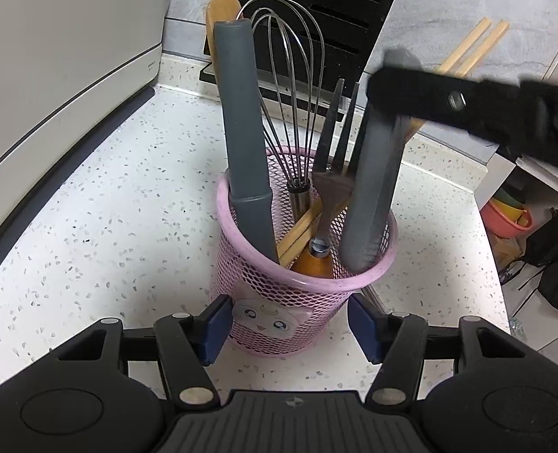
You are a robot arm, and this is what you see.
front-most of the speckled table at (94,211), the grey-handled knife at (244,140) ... the grey-handled knife
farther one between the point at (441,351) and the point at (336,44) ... the point at (336,44)
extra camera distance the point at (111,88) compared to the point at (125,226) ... 3.7 centimeters
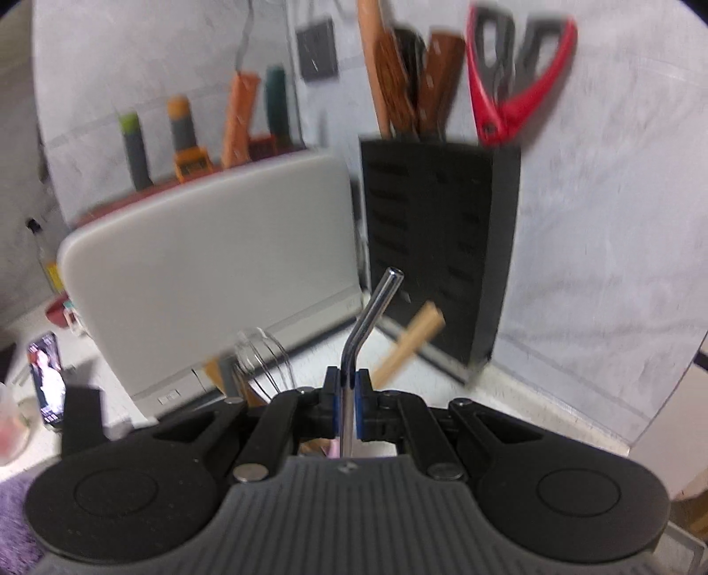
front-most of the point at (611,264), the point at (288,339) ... the point at (611,264)
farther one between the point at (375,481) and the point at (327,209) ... the point at (327,209)
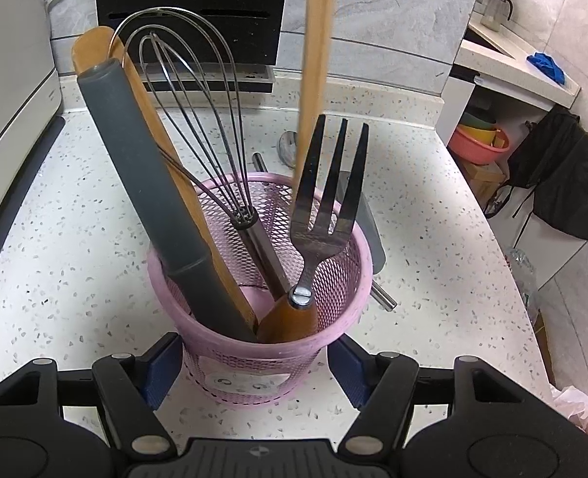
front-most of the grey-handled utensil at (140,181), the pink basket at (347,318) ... the grey-handled utensil
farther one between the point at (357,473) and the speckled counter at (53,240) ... the speckled counter at (53,240)
